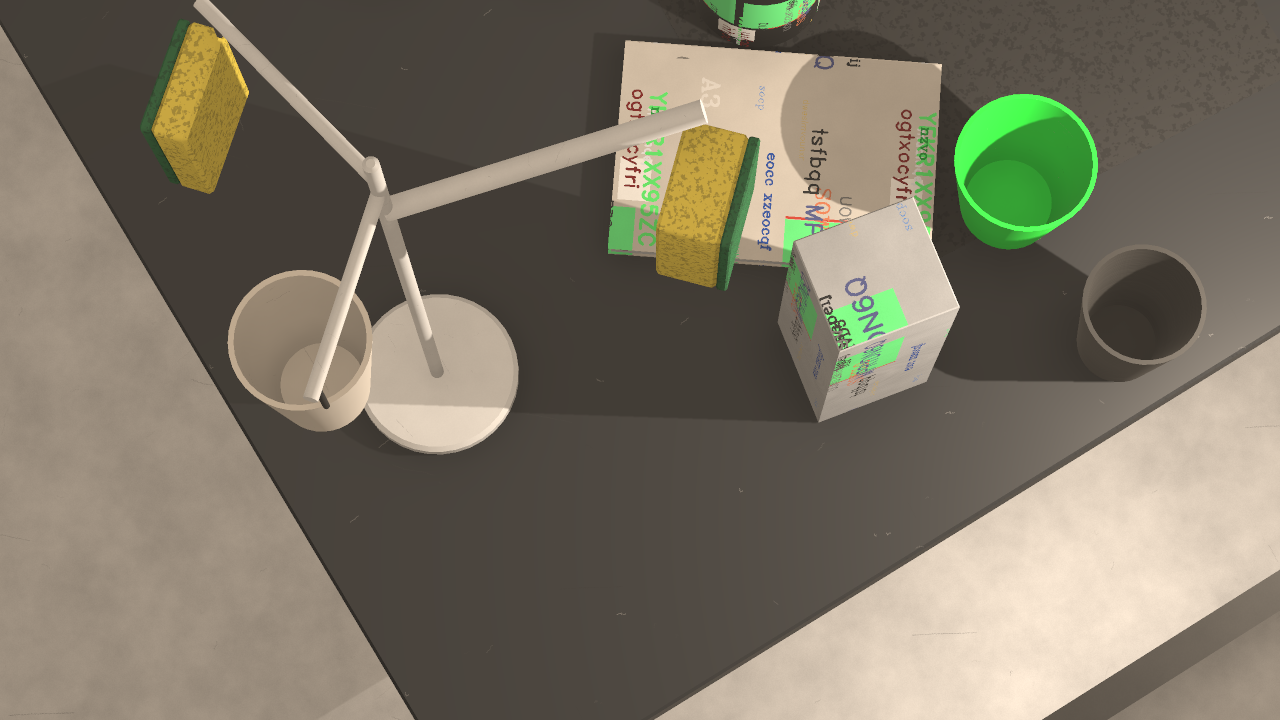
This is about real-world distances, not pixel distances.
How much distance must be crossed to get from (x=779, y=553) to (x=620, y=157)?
281 millimetres

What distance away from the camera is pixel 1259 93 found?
1886mm

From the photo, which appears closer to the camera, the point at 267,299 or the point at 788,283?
the point at 267,299

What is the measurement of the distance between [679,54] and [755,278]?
0.520 feet

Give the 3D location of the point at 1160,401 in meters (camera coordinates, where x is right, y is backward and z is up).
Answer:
(0.338, -1.841, -0.027)

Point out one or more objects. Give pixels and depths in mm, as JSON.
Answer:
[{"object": "book", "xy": [805, 128], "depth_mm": 1867}, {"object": "box", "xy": [865, 308], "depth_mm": 1646}]

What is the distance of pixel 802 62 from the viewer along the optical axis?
1878 mm

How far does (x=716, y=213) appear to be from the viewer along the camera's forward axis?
1.439 m

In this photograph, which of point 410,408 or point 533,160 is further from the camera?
point 410,408

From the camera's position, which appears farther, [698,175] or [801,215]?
[801,215]

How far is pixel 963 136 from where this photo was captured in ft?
5.849

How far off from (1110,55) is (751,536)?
1.330ft

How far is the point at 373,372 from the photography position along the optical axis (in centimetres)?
183.0

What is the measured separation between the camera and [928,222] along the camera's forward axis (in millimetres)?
1853

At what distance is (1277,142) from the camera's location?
73.95 inches

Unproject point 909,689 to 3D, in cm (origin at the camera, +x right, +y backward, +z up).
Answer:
(23.1, -242.6, -28.2)

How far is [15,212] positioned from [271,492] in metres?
0.345

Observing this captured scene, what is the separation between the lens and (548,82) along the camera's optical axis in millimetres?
1888
